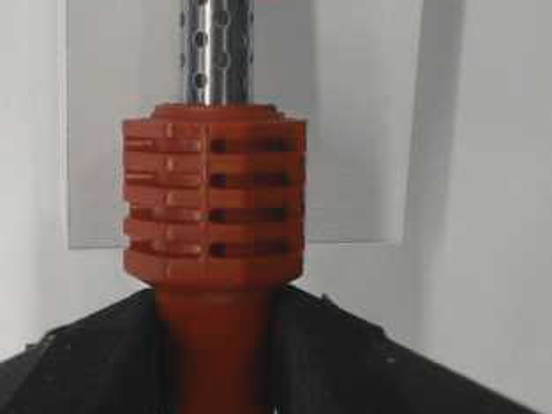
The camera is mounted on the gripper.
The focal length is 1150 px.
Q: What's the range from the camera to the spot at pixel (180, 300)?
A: 15.1 centimetres
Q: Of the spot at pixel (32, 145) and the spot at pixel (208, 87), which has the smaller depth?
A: the spot at pixel (208, 87)
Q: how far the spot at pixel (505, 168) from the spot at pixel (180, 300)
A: 8.1 centimetres
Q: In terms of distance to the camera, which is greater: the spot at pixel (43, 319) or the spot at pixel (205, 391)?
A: the spot at pixel (43, 319)
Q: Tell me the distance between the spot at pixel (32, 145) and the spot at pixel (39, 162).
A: 0.3 centimetres
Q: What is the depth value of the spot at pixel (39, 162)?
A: 19.1 centimetres
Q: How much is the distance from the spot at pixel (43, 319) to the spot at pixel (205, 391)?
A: 5.6 centimetres
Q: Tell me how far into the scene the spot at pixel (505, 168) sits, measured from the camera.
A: 20.9 centimetres
